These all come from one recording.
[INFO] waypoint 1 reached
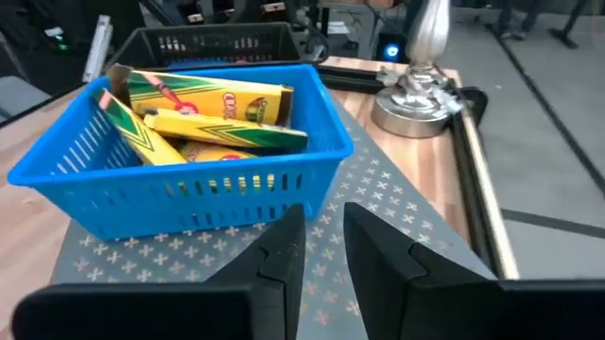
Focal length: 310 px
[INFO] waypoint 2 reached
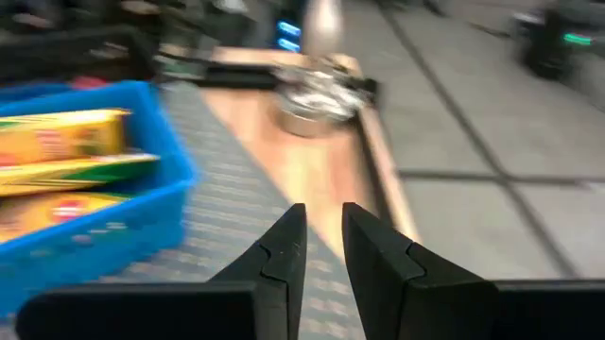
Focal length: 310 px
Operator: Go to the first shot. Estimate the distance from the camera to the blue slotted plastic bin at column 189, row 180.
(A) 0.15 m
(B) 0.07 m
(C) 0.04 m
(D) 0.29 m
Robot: A
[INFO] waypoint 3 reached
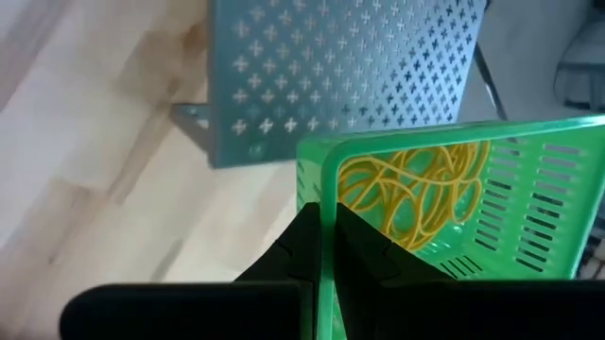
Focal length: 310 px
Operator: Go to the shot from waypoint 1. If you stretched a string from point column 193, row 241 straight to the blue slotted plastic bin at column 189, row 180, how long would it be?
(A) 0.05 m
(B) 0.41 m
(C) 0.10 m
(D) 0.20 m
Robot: A
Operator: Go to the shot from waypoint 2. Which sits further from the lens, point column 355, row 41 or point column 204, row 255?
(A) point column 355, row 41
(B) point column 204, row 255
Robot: A
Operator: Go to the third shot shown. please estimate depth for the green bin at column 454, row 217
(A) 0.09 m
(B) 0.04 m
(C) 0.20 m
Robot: C
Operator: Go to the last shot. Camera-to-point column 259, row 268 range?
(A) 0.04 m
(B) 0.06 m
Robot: B
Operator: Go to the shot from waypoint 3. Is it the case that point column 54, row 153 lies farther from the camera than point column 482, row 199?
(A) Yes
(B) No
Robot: A
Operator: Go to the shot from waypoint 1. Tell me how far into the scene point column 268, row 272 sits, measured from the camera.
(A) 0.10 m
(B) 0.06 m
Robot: B
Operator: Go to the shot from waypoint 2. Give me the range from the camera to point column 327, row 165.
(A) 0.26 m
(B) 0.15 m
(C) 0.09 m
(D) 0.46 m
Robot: D
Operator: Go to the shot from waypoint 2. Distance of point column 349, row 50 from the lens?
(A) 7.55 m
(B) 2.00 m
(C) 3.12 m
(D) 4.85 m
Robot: C
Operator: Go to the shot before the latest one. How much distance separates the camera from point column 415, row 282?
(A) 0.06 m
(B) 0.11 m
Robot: A
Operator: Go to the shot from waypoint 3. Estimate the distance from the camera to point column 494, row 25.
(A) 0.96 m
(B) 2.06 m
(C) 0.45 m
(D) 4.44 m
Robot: B
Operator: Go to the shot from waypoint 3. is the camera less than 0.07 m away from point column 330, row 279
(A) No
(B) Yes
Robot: A
